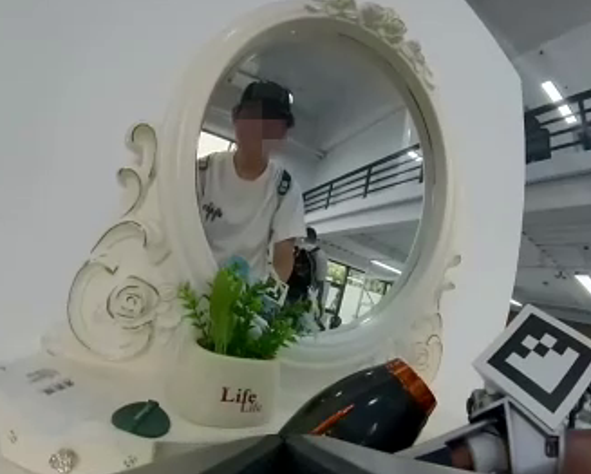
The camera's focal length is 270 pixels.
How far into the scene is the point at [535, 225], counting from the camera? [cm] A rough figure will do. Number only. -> 263
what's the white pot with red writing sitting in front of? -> an oval mirror
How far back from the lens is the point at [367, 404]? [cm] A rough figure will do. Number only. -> 17
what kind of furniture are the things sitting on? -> they're on a white vanity table with an ornate carved frame.
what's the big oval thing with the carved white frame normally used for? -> looking at your reflection
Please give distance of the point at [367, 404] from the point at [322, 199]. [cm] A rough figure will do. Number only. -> 34
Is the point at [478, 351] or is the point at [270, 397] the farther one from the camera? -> point at [478, 351]
